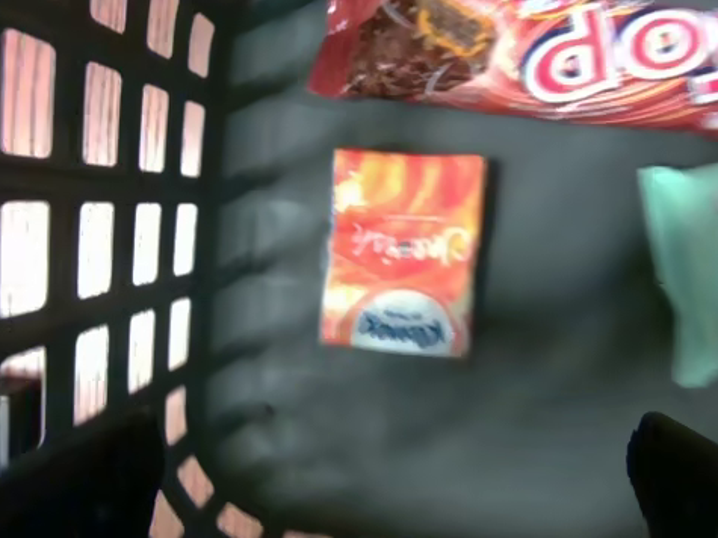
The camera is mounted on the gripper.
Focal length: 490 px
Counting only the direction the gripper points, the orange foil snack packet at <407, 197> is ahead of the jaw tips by 9.1 centimeters.
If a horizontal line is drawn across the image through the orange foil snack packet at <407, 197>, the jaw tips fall below it.
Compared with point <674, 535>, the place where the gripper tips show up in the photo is higher.
